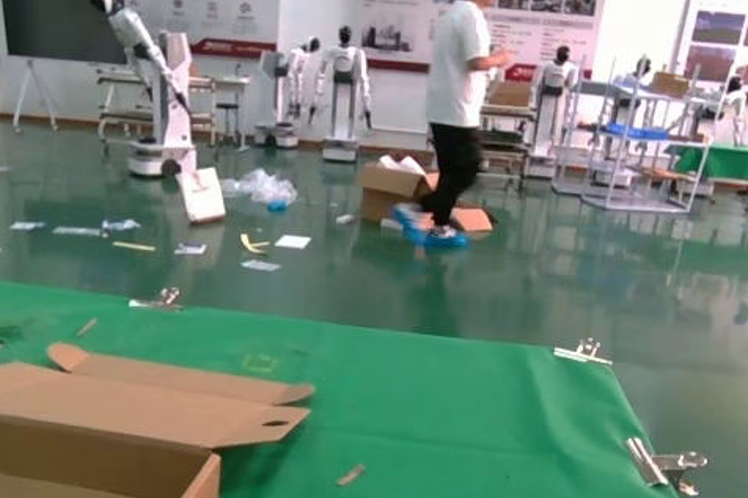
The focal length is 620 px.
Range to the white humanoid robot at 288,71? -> about 694.3 centimeters
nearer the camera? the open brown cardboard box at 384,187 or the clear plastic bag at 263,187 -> the open brown cardboard box
